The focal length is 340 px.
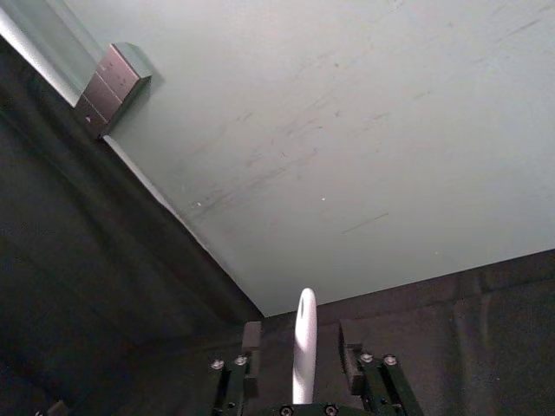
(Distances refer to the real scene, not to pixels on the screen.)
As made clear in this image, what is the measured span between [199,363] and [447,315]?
41.3 centimetres

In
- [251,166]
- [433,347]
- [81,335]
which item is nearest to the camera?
[433,347]

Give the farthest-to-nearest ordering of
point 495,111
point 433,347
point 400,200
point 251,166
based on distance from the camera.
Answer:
point 251,166, point 400,200, point 495,111, point 433,347

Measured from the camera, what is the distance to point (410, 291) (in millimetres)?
376

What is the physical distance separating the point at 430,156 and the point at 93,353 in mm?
902

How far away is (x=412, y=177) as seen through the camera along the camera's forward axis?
0.649 m

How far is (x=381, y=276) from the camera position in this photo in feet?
2.637

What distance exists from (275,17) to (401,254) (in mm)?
539

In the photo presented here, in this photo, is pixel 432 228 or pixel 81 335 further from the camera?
pixel 81 335

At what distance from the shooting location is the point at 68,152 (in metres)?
0.870

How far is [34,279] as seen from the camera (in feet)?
2.627

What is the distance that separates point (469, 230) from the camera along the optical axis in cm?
65.8

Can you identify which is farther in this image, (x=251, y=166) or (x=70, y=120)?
(x=70, y=120)

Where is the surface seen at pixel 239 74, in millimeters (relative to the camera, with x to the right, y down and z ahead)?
(-74, -267, 677)

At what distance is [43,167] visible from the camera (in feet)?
2.769

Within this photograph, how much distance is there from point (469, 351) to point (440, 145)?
41.0cm

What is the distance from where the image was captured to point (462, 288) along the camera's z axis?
1.105ft

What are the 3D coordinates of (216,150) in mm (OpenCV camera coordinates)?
(-142, -136, 800)

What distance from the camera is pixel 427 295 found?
0.359m

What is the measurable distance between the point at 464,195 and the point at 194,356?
1.867 ft

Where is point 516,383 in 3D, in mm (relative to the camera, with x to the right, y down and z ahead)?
(173, 127, 245)

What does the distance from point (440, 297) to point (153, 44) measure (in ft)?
2.350

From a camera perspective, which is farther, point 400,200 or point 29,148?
point 29,148
